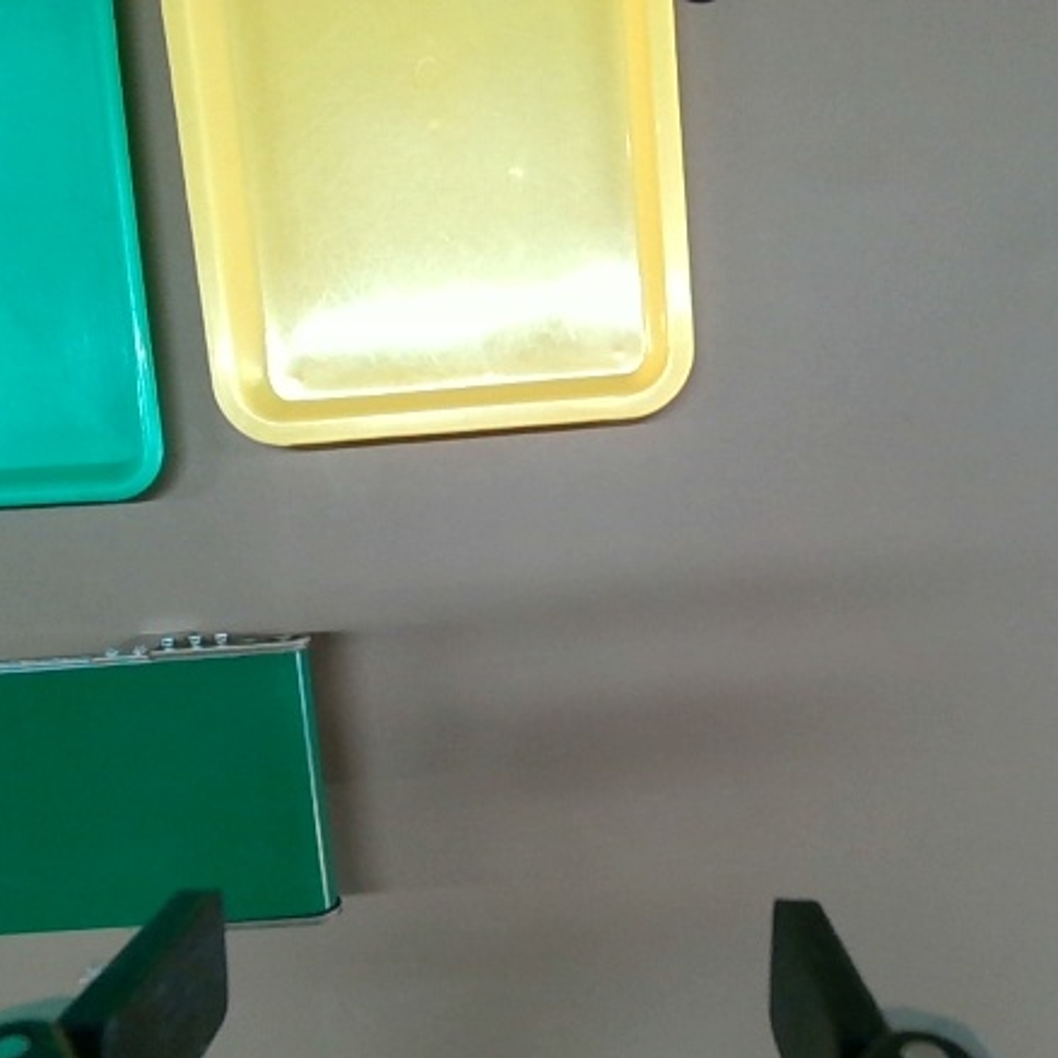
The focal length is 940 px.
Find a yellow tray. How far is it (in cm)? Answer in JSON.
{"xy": [435, 186], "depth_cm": 51.9}
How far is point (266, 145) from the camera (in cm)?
51.4
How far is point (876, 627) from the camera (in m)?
0.558
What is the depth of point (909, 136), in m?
0.516
